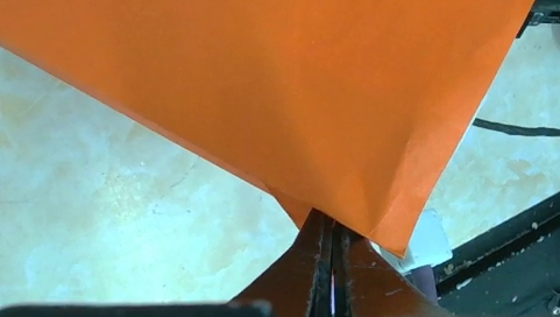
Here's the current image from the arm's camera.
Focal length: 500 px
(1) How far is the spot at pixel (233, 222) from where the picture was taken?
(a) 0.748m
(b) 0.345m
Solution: b
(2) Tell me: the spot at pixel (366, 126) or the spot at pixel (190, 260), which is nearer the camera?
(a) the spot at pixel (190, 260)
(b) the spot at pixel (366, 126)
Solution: b
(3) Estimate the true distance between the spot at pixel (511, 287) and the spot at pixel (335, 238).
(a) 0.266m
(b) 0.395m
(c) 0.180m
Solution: b
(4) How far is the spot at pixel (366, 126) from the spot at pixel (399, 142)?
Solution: 0.010m
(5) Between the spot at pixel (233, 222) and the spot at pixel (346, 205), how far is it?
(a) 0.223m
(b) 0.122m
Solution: a
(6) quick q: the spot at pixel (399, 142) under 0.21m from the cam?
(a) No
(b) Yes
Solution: b
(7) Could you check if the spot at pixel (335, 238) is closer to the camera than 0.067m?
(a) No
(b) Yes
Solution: a
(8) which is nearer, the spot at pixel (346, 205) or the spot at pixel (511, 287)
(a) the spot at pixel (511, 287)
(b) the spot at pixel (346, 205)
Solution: b
